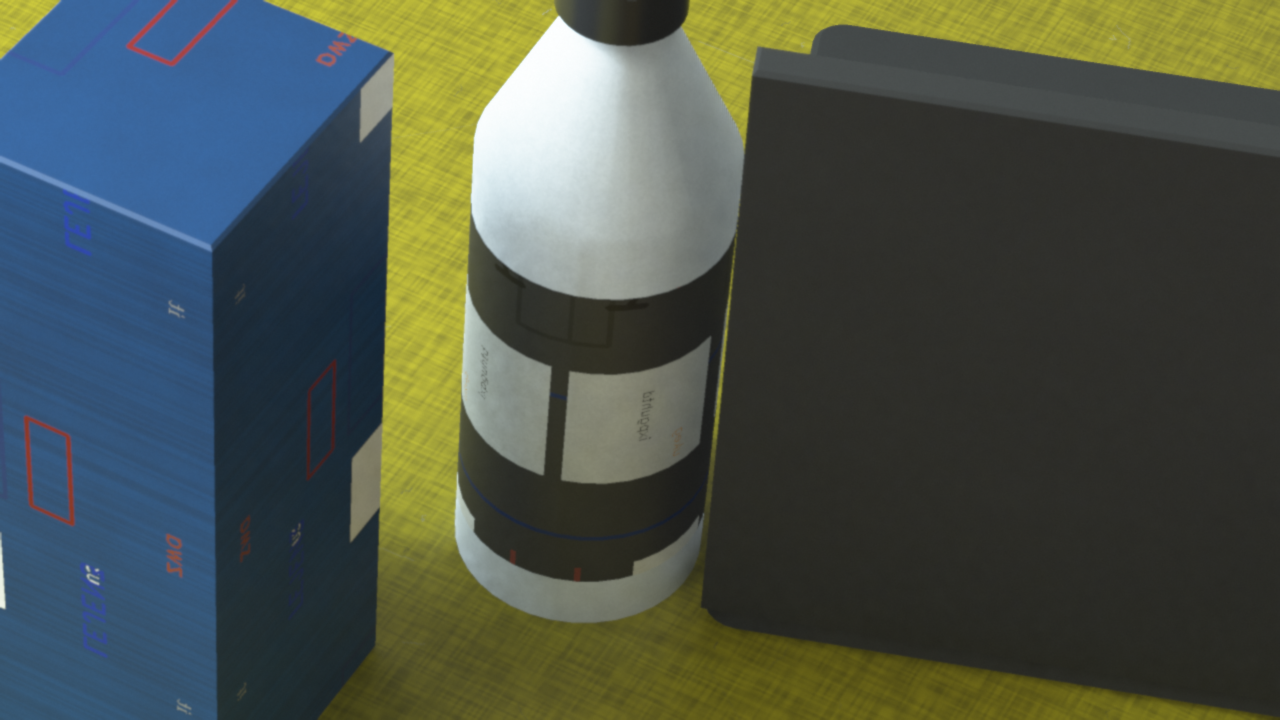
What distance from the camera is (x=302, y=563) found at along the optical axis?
0.92 meters

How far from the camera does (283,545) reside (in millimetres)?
900

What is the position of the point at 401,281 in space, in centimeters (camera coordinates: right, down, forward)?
(-6.3, -2.1, 107.4)

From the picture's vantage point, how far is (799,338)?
891 millimetres

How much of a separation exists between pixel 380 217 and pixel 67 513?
0.309 feet

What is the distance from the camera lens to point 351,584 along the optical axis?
95.0 cm

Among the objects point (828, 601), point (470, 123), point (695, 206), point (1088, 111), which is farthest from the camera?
point (470, 123)

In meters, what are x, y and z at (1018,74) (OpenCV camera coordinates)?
(0.106, -0.080, 1.133)

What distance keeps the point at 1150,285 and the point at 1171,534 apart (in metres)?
0.09

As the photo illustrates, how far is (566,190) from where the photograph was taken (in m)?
0.90

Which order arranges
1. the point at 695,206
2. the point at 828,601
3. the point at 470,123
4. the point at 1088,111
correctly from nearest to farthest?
the point at 1088,111 < the point at 695,206 < the point at 828,601 < the point at 470,123

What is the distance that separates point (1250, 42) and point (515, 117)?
33.4 cm

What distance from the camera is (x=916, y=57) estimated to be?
44.68 inches

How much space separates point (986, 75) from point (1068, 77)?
0.02 meters

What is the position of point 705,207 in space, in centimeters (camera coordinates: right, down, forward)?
(1.5, -3.4, 90.9)

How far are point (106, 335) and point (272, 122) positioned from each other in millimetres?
56

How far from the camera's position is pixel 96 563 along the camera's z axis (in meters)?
0.89

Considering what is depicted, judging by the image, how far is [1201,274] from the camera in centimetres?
84.9

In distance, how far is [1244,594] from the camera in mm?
943

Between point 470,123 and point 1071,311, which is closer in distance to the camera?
point 1071,311

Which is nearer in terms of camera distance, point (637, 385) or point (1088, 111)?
point (1088, 111)

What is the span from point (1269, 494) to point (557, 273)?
0.550 feet
